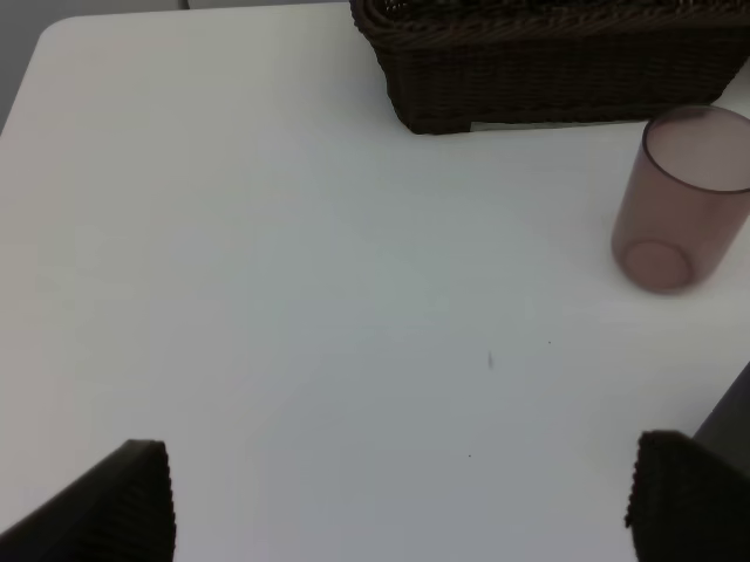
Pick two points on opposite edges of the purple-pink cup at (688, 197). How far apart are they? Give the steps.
Actual size ~ 11.7 cm
Opposite edges: (658, 293), (717, 108)
Size in pixels = sqrt((717 - 658)**2 + (293 - 108)**2) = 194 px
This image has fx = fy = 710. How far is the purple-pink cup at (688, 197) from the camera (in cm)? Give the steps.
Depth = focal length * actual size / size in pixels = 710 * 11.7 / 194 = 42.8 cm
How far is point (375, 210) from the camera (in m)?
0.518
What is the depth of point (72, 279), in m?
0.483
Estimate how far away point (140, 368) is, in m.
0.437
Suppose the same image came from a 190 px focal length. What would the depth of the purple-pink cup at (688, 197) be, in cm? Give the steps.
Depth = focal length * actual size / size in pixels = 190 * 11.7 / 194 = 11.5 cm
